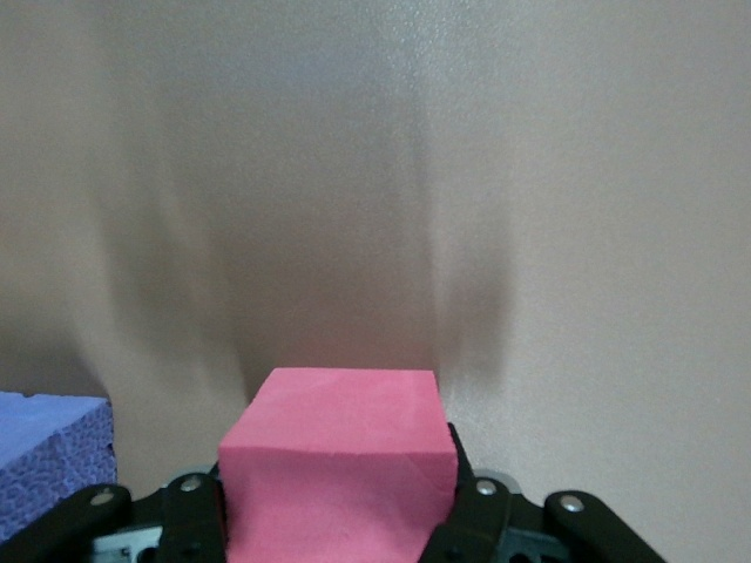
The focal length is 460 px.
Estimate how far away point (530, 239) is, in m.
0.159
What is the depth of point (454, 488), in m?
0.115
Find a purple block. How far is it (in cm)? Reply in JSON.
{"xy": [55, 439], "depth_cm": 14.7}
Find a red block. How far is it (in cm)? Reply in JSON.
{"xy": [337, 462], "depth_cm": 11.3}
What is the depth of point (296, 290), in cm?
16.4
